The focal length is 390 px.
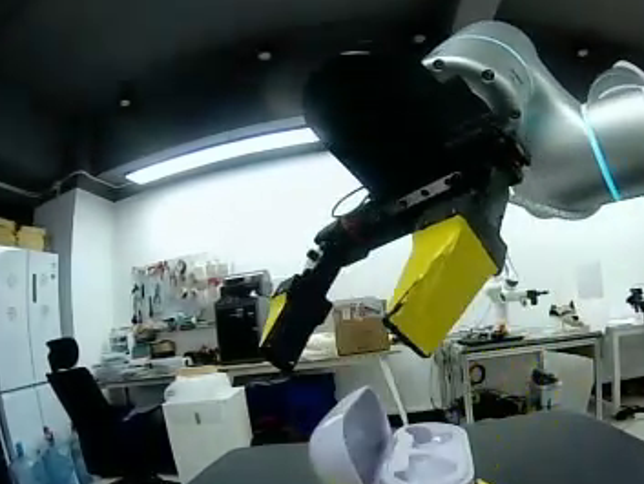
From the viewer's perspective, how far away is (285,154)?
3.554 m

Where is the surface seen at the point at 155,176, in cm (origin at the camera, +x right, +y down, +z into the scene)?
(-157.1, -67.8, 335.5)

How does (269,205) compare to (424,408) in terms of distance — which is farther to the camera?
(269,205)

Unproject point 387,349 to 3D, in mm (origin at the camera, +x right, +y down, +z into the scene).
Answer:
(417, 693, 2388)

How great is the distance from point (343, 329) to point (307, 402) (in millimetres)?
652

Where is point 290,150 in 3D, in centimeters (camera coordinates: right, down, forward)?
(-31.9, -85.2, 354.5)

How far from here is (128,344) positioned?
10.762 ft

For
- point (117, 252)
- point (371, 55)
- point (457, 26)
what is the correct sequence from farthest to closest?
point (117, 252), point (457, 26), point (371, 55)

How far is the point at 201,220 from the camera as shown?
3.560 metres

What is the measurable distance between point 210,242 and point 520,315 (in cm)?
271.6

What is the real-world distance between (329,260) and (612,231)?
11.940 feet

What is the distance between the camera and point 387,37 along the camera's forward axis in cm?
287.0

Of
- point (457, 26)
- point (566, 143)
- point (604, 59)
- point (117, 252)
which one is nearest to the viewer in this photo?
point (566, 143)

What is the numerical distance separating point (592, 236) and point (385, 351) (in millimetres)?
2163

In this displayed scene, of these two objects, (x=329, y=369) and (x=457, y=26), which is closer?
(x=457, y=26)

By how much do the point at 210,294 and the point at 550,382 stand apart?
116.03 inches

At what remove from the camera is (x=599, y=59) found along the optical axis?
2596 mm

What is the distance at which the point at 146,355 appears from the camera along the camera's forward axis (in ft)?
10.721

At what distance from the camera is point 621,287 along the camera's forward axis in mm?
2641

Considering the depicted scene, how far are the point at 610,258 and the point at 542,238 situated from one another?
695mm

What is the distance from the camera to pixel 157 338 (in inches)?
131.39

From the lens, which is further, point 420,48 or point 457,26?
point 420,48

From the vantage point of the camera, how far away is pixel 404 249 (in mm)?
3088
